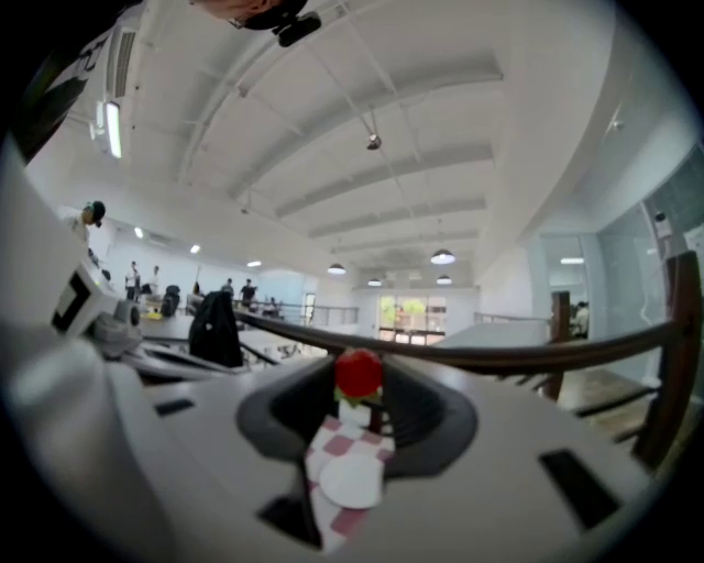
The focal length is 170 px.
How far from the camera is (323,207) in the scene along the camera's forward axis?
4.09 metres

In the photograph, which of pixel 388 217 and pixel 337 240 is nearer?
pixel 388 217

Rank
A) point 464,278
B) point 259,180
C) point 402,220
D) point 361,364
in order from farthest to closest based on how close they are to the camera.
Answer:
point 464,278 > point 402,220 > point 259,180 > point 361,364

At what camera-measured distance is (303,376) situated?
74 mm

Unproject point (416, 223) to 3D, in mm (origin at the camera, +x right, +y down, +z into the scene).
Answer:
(1615, -1424, 4100)

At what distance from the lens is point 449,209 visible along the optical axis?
3.37m

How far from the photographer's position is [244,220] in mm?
3953

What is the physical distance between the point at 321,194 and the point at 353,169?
1.05 m

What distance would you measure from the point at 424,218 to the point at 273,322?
412.8cm

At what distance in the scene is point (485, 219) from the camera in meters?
3.38

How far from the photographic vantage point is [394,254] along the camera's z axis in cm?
583.5

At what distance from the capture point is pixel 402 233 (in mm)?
4754

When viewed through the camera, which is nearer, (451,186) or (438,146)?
(438,146)

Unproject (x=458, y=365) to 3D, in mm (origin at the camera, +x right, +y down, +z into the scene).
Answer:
(273, 234, 366)

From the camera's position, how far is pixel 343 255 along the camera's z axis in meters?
6.28

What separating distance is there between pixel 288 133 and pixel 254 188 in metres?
1.75

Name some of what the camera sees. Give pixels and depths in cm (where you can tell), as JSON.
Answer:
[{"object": "white plate", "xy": [352, 479]}, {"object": "strawberry", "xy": [356, 375], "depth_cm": 9.7}]

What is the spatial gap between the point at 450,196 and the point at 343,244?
3762 mm
